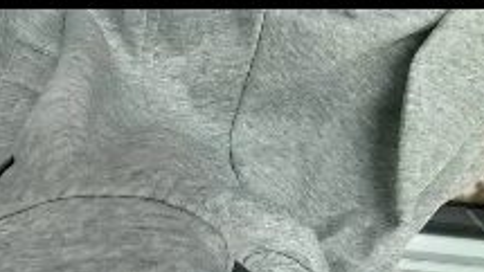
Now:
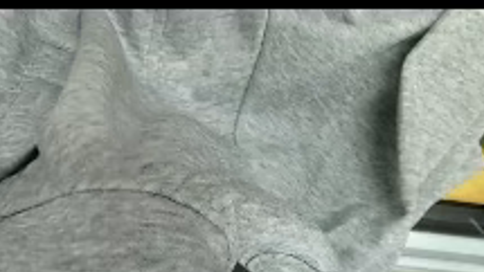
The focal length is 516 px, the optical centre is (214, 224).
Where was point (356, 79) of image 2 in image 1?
[360, 76]
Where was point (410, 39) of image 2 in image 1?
[416, 34]
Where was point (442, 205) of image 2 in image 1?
[450, 207]
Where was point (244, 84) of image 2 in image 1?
[241, 82]
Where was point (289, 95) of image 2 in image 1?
[289, 93]
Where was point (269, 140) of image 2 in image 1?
[265, 141]
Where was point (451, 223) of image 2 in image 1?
[457, 226]
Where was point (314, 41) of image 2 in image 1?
[314, 37]
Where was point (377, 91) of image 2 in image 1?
[381, 87]
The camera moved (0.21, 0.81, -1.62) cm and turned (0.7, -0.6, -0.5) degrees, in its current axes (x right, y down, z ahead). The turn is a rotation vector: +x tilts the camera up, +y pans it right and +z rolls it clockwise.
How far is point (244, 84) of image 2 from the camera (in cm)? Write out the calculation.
Same point in image 1: (241, 82)
Lens distortion: small
Corrected for the turn = (241, 82) rotated by (-0.7, 0.6, 0.5) degrees = (248, 89)
Parallax in y = 89 - 84 = 5 px, too small to triangulate
Estimated depth: about 30.5 cm
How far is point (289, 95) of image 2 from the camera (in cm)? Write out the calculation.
Same point in image 1: (289, 93)
Lens distortion: small
Corrected for the turn = (289, 93) rotated by (-0.7, 0.6, 0.5) degrees = (295, 100)
Parallax in x = 295 - 289 = 6 px, too small to triangulate
Estimated depth: about 31.0 cm
